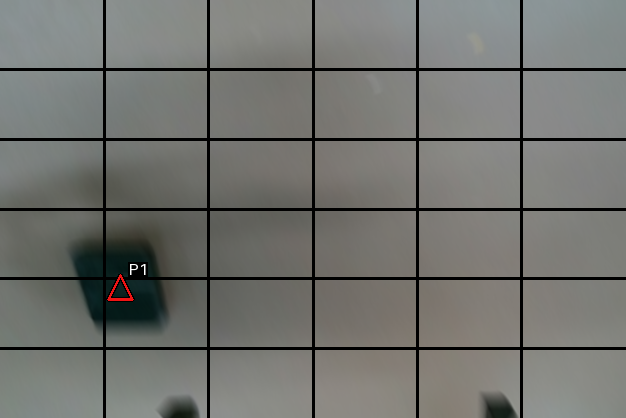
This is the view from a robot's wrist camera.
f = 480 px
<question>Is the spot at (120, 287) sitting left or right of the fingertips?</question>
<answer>It's left for the spot at (120, 287).</answer>
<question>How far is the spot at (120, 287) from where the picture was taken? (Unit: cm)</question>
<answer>I'd say 44.7 cm.</answer>
